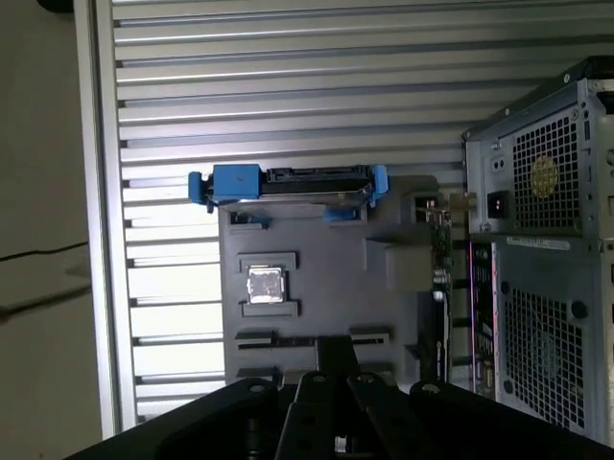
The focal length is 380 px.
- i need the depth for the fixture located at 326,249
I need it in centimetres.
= 37.0
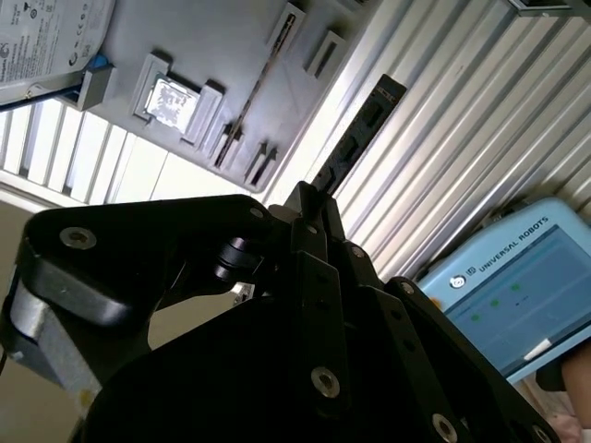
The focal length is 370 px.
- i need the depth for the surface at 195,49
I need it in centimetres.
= 29.1
